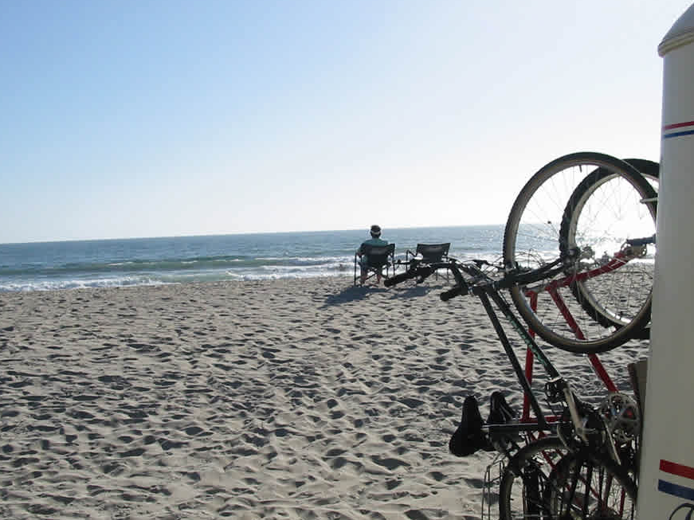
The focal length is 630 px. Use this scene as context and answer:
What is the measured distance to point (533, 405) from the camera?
9.00 ft

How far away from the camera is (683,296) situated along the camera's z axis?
1.74m

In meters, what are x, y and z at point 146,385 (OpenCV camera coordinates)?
(-2.09, 1.31, 6.47)

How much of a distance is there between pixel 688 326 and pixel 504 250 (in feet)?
4.46

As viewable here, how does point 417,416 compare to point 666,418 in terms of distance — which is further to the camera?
point 417,416

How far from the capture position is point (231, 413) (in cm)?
565

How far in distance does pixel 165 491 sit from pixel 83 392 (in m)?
2.58

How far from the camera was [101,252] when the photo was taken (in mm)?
74000

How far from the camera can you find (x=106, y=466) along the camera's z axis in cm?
451

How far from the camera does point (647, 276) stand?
2701 millimetres

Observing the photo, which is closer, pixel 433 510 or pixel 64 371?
pixel 433 510

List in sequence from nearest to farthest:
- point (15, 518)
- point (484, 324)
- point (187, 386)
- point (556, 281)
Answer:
point (556, 281)
point (15, 518)
point (187, 386)
point (484, 324)

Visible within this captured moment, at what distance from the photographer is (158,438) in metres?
5.05

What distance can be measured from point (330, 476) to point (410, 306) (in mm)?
7054

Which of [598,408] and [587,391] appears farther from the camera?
[587,391]

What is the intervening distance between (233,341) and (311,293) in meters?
5.87

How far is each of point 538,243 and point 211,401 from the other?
3.91 m

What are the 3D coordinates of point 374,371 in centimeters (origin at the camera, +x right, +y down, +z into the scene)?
(29, 123, 694)

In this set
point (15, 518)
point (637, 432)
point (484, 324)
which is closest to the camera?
point (637, 432)

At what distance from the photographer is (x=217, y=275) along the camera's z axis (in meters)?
31.0

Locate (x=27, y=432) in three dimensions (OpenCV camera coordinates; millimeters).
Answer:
(-2687, 1448, 5162)

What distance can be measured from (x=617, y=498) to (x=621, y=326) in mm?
700

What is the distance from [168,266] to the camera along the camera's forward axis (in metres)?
38.8
